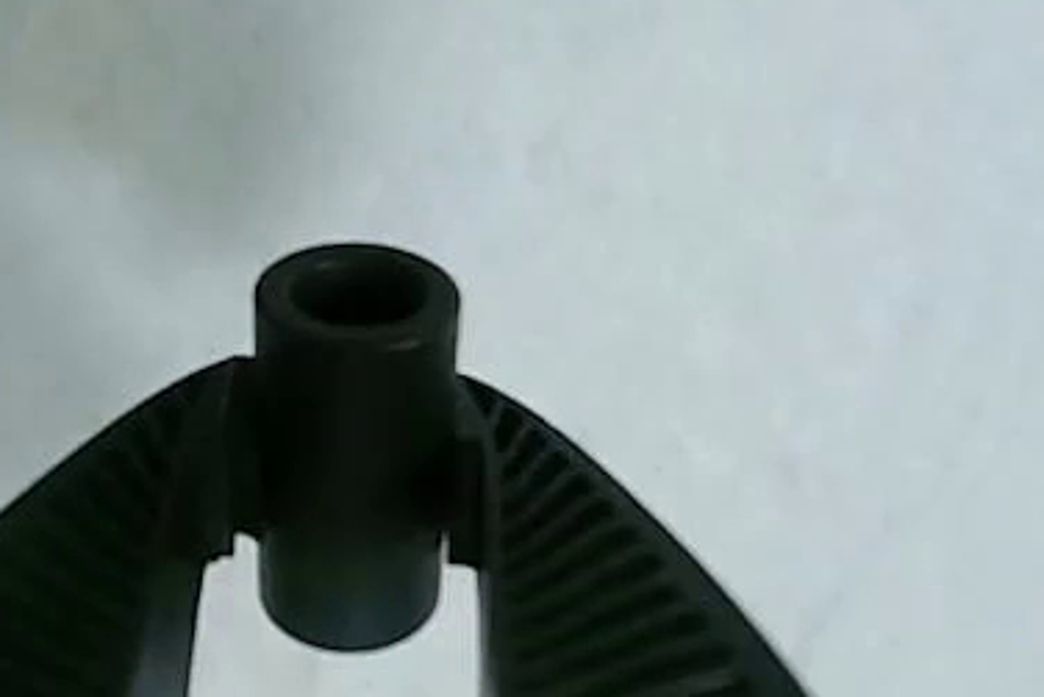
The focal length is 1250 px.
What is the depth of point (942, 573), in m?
0.181
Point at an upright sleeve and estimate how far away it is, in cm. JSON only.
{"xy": [359, 354], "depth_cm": 11.1}
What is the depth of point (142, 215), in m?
0.155
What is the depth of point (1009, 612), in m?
0.184
